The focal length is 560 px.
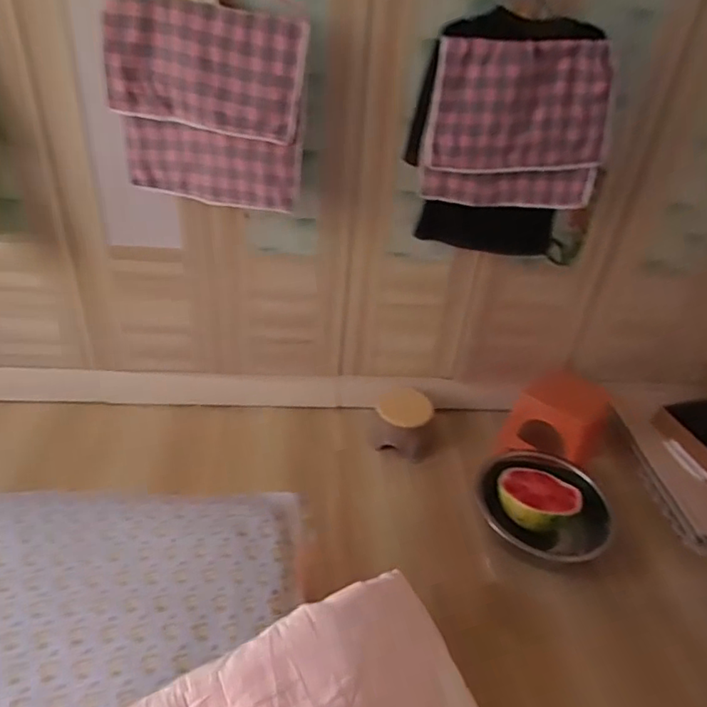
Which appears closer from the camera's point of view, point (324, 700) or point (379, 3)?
point (324, 700)

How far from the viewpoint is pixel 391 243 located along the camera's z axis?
179.2cm

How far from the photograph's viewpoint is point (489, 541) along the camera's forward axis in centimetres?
181.7

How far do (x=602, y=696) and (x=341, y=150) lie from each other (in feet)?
5.453

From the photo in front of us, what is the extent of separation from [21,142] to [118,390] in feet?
3.040

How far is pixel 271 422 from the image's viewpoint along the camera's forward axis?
2.083m

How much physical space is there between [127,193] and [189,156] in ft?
0.826

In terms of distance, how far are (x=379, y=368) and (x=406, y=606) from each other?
1665 millimetres

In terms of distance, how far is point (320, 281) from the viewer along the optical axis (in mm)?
1835

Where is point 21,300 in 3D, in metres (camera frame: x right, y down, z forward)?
(-1.147, -0.183, 1.926)

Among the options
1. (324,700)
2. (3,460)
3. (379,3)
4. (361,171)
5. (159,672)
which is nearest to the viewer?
(324,700)

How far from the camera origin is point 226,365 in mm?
1984

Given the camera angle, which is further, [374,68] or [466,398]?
[466,398]

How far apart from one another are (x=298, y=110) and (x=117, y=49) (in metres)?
0.445

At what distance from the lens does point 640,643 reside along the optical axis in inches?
60.31

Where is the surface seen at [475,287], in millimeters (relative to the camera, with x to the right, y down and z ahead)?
(425, -231, 1953)

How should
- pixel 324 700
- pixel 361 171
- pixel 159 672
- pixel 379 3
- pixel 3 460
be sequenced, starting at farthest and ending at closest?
pixel 3 460 → pixel 361 171 → pixel 379 3 → pixel 159 672 → pixel 324 700

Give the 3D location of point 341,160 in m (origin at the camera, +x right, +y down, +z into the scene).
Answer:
(-0.035, -0.547, 1.584)

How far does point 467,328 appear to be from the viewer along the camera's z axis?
2.023m

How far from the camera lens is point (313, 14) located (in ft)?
4.538

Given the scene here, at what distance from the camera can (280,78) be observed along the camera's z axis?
1.357m

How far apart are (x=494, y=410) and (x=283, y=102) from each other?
126.3cm

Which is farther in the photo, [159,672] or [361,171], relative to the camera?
[361,171]
